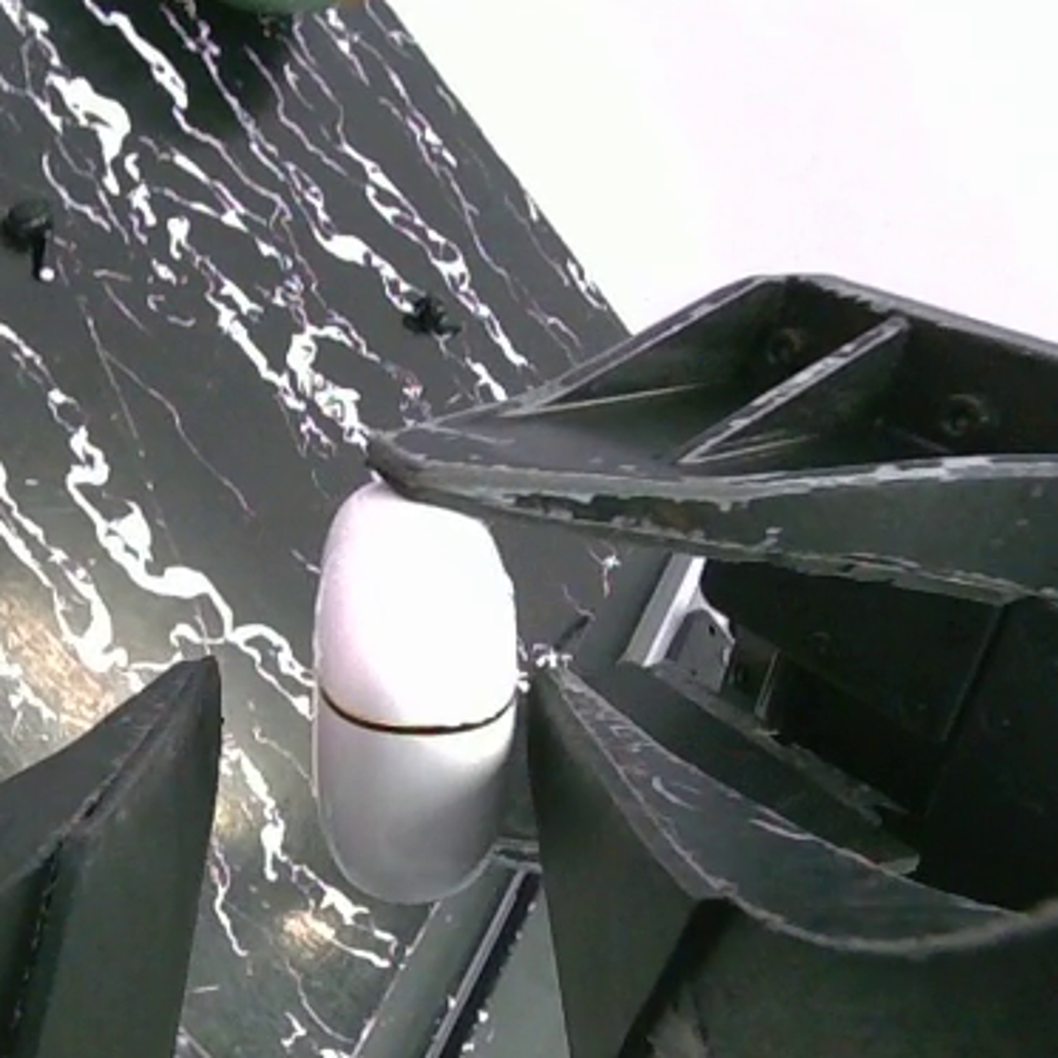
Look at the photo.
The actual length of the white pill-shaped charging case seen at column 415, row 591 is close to 1.8 in.
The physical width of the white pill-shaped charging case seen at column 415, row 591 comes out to 0.9 in.
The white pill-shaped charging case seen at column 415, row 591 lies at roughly 4.8 in from the camera.
